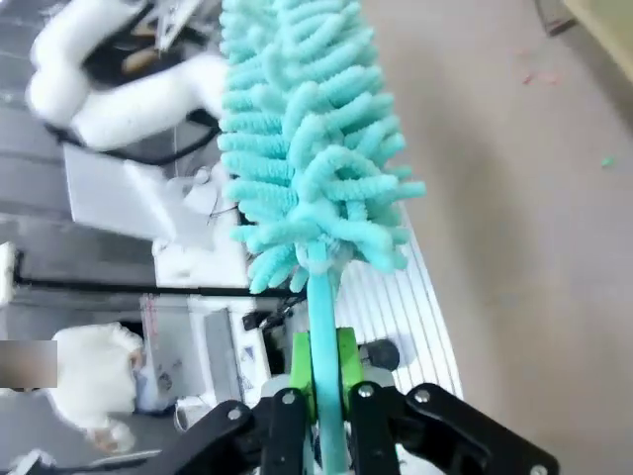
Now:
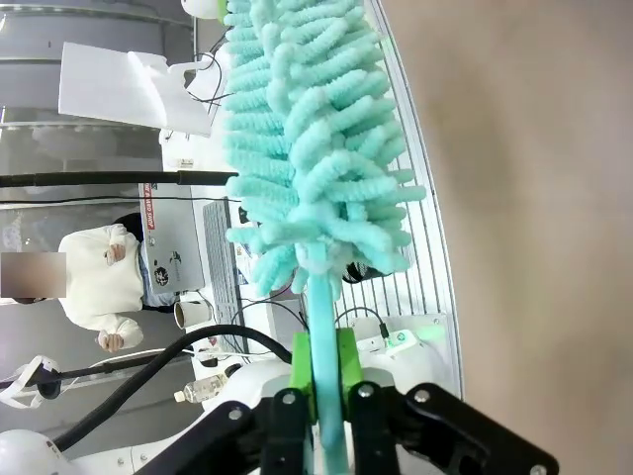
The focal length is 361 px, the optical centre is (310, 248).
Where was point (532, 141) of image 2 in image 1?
[522, 254]
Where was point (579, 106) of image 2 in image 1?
[561, 220]
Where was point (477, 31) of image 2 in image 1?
[471, 159]
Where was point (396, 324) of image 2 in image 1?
hidden
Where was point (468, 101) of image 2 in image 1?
[464, 223]
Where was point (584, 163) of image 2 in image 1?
[567, 268]
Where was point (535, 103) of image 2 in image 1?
[523, 221]
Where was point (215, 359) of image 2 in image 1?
hidden
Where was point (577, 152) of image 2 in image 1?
[560, 260]
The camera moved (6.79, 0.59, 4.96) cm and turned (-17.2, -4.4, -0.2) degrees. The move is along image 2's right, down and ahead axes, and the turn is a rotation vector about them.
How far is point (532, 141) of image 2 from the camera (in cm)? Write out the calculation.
In image 1: (522, 254)
Lens distortion: too large to triangulate
Depth ≈ 34.2 cm
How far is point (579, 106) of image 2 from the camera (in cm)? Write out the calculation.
In image 1: (561, 220)
Lens distortion: too large to triangulate
Depth ≈ 28.7 cm
